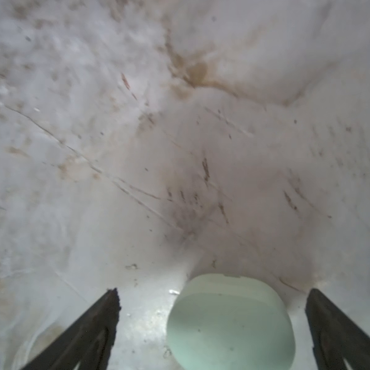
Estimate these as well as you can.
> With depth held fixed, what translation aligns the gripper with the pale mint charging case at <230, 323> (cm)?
right by 0.9 centimetres and down by 0.8 centimetres
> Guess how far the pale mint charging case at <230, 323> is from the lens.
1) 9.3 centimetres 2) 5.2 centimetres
1
